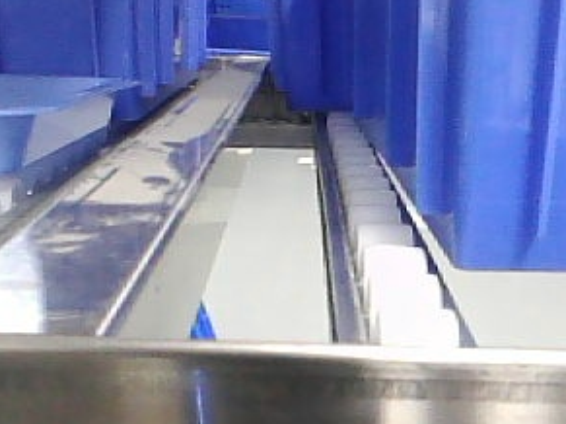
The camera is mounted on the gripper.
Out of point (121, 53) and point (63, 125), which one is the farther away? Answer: Point (121, 53)
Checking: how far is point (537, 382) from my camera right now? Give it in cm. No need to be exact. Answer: 19 cm
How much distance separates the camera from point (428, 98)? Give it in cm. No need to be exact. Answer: 31 cm
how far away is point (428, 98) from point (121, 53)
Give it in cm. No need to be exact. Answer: 37 cm
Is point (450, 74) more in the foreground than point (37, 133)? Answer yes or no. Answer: Yes
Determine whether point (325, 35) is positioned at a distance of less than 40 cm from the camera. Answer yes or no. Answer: No
